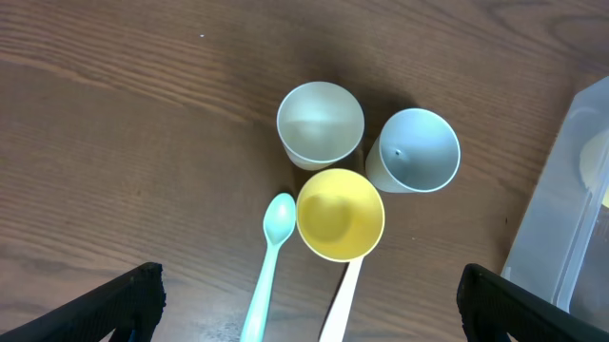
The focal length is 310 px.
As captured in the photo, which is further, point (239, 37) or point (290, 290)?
point (239, 37)

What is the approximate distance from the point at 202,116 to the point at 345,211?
0.193m

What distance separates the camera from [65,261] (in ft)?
1.003

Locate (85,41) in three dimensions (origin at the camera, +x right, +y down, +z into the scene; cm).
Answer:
(-25.7, -15.1, 35.5)

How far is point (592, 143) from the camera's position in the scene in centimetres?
33.0

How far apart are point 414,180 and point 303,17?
24.5 cm

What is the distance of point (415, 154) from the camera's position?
341 millimetres

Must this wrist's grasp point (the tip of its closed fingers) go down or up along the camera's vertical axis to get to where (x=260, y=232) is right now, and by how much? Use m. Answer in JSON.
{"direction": "down", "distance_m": 0.031}

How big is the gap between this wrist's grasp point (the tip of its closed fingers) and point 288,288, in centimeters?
24.3

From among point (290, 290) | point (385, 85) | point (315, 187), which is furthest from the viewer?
point (385, 85)

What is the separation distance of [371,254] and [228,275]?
0.153 metres

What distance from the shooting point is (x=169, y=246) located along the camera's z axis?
31.8 centimetres

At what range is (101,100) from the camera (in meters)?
0.343

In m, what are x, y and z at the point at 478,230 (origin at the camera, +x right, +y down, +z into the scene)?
(0.198, 0.068, 0.354)

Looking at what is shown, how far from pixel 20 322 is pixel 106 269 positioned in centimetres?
8.5

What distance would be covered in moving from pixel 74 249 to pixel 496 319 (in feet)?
1.205

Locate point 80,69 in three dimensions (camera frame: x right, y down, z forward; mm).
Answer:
(-257, -116, 347)

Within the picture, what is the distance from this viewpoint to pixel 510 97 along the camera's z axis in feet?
1.293

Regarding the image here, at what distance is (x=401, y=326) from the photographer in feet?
1.063

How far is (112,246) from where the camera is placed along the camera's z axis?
1.026ft

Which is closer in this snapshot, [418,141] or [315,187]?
[315,187]

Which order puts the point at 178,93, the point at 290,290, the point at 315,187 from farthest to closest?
the point at 178,93 → the point at 290,290 → the point at 315,187

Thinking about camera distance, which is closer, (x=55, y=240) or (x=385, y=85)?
(x=55, y=240)

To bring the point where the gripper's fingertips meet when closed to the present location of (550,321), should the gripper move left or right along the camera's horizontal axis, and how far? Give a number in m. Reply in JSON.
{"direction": "right", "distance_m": 0.050}

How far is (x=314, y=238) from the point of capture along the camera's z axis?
32.7 centimetres

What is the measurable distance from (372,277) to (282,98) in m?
0.227

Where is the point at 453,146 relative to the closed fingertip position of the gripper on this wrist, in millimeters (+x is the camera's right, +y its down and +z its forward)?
(136, -56, 187)
